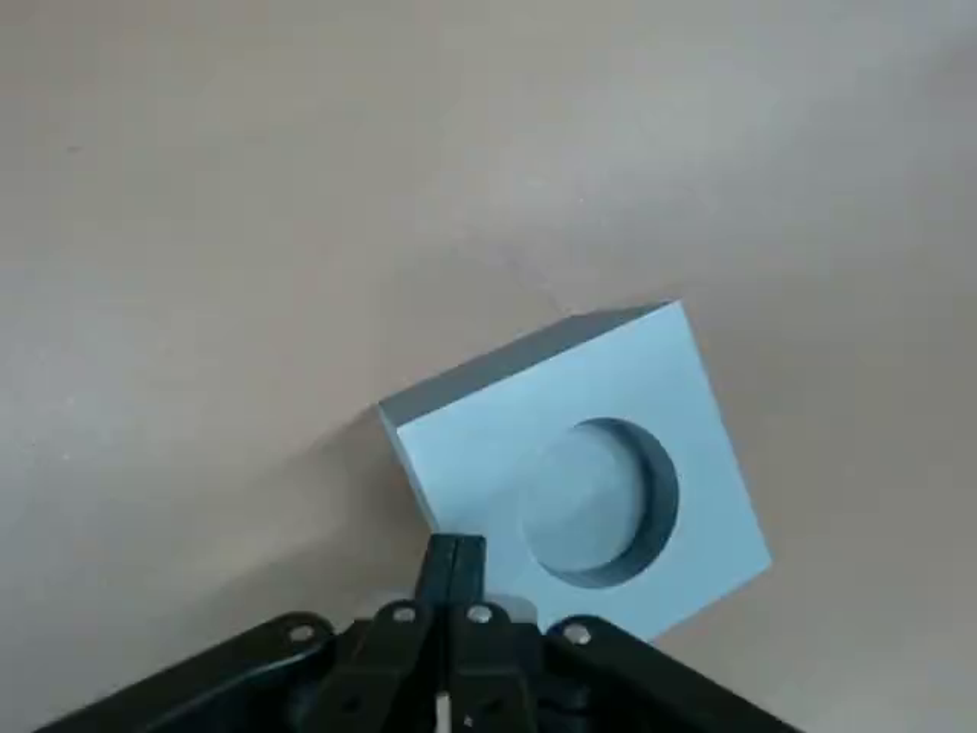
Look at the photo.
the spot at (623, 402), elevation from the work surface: 7.4 cm
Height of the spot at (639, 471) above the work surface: 6.2 cm
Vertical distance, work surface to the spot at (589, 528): 6.2 cm
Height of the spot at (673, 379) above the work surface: 7.4 cm
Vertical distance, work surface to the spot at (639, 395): 7.4 cm
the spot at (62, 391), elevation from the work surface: 0.0 cm
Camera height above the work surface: 22.7 cm
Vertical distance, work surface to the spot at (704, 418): 7.4 cm
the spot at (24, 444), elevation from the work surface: 0.0 cm
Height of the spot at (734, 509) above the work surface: 7.4 cm
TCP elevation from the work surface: 7.7 cm
